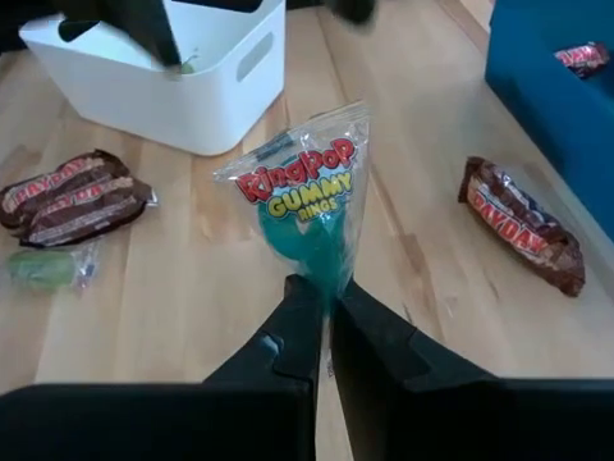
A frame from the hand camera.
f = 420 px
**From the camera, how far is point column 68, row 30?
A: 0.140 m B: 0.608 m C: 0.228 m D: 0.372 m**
D

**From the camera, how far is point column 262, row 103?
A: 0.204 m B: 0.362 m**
B

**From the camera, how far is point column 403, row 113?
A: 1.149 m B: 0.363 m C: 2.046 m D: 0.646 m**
B

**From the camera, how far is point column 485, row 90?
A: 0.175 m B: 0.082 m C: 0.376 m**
C

